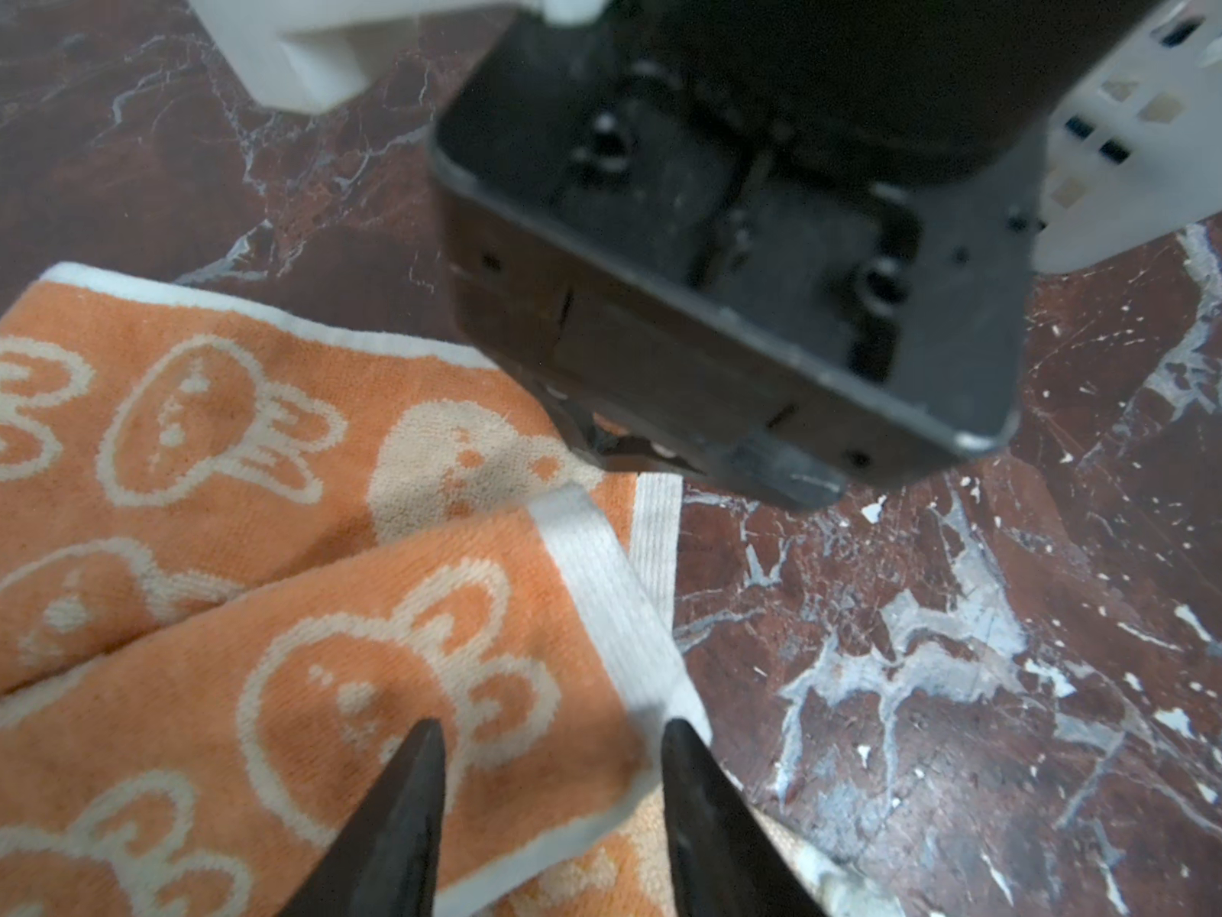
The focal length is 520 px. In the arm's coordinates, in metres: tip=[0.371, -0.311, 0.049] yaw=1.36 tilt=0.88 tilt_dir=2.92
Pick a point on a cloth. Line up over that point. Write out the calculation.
Cloth: pixel (219, 536)
Spot straight below the gripper: (549, 744)
Offset right in the picture ≈ -0.087 m
Offset up in the picture ≈ 0.046 m
Picture right, in the arm's axes = (cos(yaw), sin(yaw)) = (cos(1.36), sin(1.36)) = (0.209, 0.978)
Picture up, in the arm's axes = (-sin(yaw), cos(yaw)) = (-0.978, 0.209)
Move = offset right · picture right + offset up · picture up = -0.087 · (0.209, 0.978) + 0.046 · (-0.978, 0.209) = (-0.063, -0.075) m
Goal = tip + move = (0.371, -0.311) + (-0.063, -0.075) = (0.308, -0.386) m
Length of the move = √((-0.063)² + (-0.075)²) = 0.098 m
Lined up before the move (within 0.02 m)? 0.098 ≥ 0.02, so no
